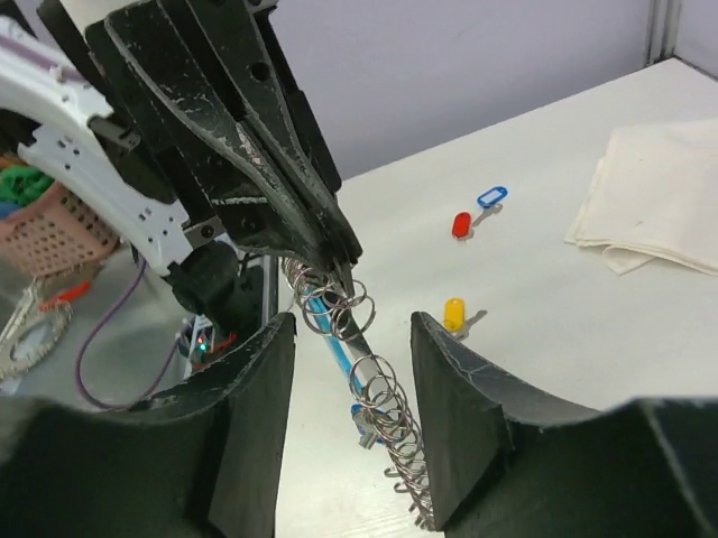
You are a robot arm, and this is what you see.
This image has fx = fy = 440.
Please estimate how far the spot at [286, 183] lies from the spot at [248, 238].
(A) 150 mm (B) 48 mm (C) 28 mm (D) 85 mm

B

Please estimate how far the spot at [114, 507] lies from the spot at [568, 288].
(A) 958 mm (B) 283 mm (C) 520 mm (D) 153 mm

C

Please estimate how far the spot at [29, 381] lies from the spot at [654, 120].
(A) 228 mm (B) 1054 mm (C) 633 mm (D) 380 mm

B

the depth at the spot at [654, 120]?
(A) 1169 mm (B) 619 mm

B

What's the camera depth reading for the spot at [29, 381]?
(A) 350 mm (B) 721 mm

B

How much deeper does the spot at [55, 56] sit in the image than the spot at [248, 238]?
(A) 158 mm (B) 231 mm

A

